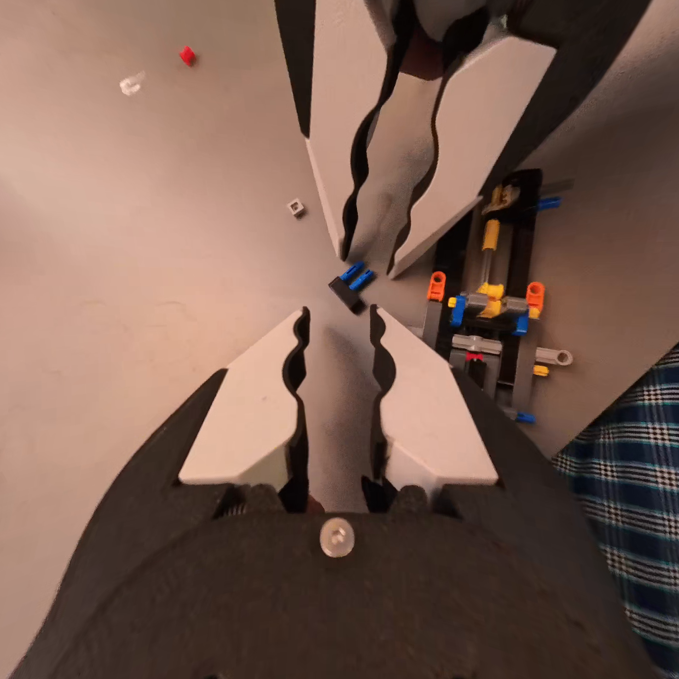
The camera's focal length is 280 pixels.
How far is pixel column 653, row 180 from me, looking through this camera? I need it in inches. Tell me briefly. Close to 6.0 inches.
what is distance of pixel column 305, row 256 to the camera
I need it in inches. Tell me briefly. Around 6.9 inches.
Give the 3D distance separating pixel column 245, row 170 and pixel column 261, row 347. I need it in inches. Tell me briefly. Looks like 5.8 inches.
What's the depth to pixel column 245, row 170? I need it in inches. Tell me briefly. Estimated at 7.4 inches.
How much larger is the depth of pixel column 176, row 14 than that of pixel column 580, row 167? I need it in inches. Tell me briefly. Roughly 2.0 inches farther from the camera.
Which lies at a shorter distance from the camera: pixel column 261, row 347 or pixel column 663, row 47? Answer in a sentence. It looks like pixel column 261, row 347 is nearer.
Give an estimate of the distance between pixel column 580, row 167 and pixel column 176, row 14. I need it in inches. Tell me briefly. Around 11.6 inches, point to point.
